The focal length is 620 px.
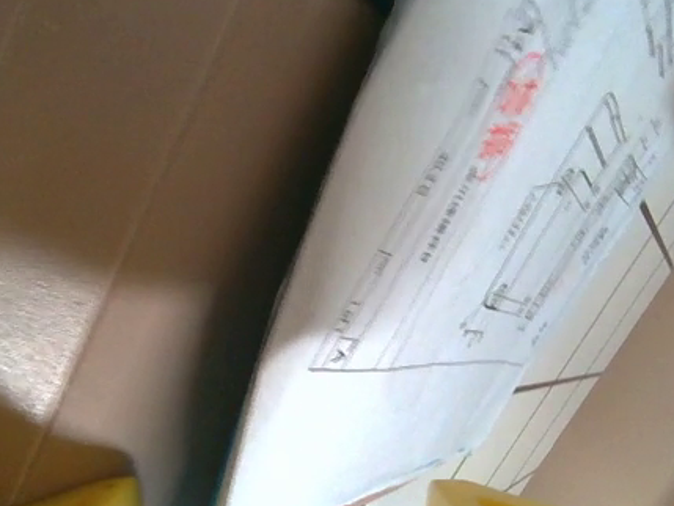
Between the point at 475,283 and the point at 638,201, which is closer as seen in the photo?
the point at 475,283

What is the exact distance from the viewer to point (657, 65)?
0.193 metres

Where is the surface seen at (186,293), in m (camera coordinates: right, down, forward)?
(-0.020, 0.005, 0.082)

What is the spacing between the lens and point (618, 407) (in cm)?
58.0

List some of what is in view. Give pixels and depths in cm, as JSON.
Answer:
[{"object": "printed sheet", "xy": [481, 216], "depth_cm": 14.0}, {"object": "card", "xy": [402, 247], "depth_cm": 11.6}]

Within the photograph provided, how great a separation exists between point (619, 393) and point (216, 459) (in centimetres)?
55.1

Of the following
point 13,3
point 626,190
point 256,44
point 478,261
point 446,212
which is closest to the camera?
point 13,3

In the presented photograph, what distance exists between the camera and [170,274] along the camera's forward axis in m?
0.078

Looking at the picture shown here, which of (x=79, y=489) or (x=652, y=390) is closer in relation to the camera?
(x=79, y=489)

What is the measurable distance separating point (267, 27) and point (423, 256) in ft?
0.216

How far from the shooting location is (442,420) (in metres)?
0.217

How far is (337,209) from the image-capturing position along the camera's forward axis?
0.091 metres

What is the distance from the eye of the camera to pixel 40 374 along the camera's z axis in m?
0.069

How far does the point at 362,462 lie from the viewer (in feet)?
0.553

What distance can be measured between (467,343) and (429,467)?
0.082 m

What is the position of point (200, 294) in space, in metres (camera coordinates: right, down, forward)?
(-0.019, 0.006, 0.084)

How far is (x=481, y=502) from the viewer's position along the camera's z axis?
0.268 ft
